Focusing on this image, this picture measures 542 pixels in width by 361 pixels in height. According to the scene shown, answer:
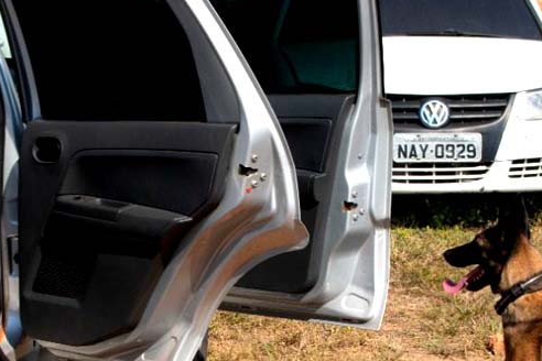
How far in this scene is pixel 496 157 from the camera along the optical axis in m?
7.76

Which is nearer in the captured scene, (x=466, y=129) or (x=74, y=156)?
(x=74, y=156)

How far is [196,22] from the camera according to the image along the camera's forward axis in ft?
12.4

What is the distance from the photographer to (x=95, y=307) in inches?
154

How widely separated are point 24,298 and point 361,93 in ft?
4.78

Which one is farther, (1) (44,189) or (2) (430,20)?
(2) (430,20)

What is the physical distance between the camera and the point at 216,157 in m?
3.75

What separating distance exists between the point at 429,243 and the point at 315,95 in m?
3.00

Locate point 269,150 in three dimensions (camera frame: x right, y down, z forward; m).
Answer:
(0.00, -0.09, 3.82)

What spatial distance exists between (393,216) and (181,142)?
4.56 m

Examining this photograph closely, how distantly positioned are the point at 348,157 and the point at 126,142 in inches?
40.5

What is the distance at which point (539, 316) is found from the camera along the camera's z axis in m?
4.22

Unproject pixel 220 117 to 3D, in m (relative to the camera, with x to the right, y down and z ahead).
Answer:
(-0.15, -0.19, 3.81)

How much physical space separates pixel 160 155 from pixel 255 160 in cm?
29

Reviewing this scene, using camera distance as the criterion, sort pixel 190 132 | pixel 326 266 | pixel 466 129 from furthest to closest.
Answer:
pixel 466 129
pixel 326 266
pixel 190 132

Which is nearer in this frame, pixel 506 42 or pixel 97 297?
pixel 97 297

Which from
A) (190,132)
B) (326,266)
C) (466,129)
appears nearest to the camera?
(190,132)

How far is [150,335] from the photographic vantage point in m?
3.89

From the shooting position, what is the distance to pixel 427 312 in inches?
253

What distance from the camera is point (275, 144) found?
3.83 metres

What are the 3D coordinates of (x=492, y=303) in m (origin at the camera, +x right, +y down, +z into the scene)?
(1.17, 0.65, 6.45)

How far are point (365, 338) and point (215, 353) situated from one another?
0.75m

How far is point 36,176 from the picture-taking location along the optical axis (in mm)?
3996
